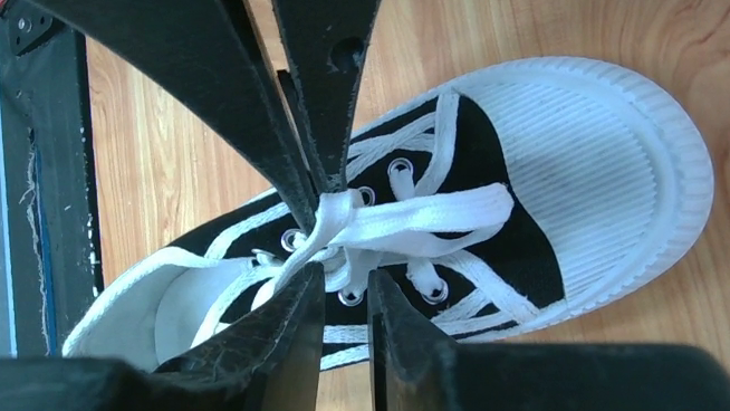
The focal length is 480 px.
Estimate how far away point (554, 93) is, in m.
0.141
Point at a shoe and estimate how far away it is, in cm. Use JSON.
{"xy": [524, 204], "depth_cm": 14.3}
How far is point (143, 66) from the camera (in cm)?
7.9
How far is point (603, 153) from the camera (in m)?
0.133
